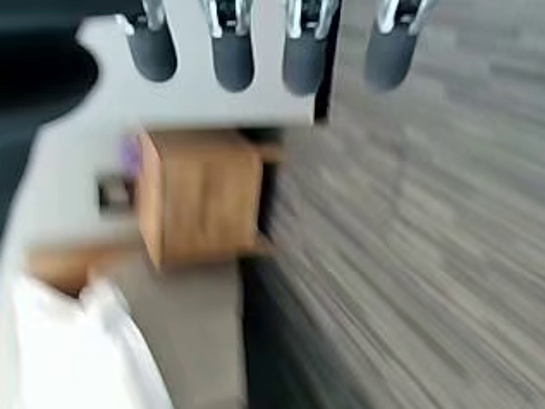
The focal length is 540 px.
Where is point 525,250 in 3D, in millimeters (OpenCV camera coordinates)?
(396, 70, 881)

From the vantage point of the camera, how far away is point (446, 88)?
39.40 inches

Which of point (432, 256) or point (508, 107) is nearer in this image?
point (508, 107)

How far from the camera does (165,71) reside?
0.175 metres

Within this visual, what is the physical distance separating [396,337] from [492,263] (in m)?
0.333

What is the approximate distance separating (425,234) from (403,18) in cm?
97.2

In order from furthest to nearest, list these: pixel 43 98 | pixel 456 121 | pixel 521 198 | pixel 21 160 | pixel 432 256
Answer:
pixel 432 256 > pixel 456 121 > pixel 521 198 > pixel 21 160 > pixel 43 98

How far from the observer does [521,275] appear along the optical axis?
2.931 ft

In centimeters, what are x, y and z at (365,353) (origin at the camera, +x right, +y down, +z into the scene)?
(21.6, 34.6, 131.5)

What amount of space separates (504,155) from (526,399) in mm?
388

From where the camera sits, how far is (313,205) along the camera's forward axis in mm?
1473

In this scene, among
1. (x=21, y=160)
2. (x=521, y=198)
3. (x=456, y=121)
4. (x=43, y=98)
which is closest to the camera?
(x=43, y=98)

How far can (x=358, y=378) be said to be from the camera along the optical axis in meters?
1.350

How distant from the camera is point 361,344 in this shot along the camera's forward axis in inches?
51.94

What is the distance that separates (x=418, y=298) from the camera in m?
1.121

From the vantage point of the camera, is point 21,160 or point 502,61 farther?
point 502,61

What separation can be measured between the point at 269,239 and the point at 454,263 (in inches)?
32.01

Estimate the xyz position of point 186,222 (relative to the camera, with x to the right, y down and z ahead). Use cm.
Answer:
(-26.3, 5.4, 165.1)

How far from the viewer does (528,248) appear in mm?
873

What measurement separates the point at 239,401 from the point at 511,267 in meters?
0.702

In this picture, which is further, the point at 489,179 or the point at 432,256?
the point at 432,256

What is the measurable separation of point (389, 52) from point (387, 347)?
1.141m

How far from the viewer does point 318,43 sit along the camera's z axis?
169mm
